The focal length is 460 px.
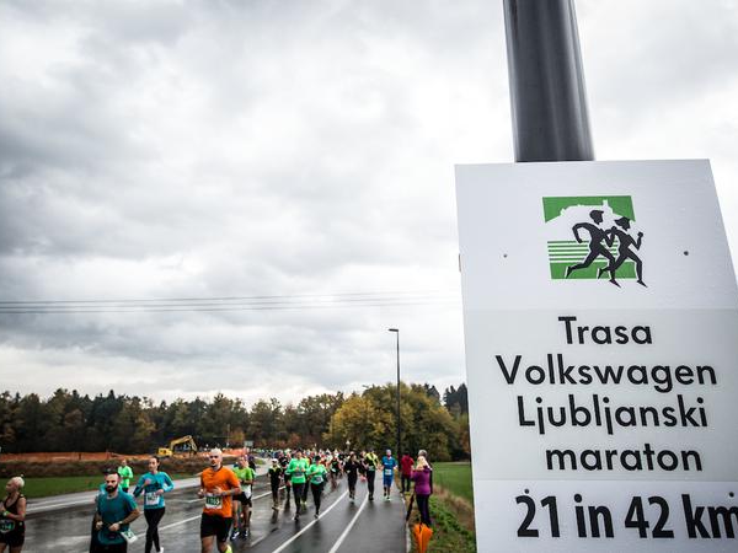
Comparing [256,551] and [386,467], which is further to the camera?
[386,467]

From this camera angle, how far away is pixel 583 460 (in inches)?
55.1

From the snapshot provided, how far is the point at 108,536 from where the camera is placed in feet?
24.7

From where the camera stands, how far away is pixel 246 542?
11.6 metres

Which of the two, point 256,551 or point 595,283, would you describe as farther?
point 256,551

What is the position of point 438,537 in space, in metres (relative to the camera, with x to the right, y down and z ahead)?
(1.78, 6.65, 11.72)

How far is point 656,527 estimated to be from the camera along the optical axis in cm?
134

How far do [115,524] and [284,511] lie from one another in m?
11.1

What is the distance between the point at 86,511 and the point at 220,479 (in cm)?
1417

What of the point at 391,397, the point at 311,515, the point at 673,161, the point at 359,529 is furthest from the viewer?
the point at 391,397

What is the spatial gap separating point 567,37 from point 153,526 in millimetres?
11650

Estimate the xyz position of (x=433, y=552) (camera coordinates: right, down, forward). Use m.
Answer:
(1.39, 5.89, 9.84)

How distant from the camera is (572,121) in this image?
1.67m

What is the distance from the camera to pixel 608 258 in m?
1.55

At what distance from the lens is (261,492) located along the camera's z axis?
26323 mm

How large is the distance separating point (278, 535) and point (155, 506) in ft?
12.6

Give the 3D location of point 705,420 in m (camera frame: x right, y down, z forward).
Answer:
(1.02, 0.44, 1.37)

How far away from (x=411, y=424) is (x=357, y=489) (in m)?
46.4

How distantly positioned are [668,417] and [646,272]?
468 millimetres

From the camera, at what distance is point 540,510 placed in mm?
1377

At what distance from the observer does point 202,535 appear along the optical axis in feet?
26.2

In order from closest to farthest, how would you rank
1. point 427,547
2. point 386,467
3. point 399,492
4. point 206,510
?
point 206,510
point 427,547
point 386,467
point 399,492
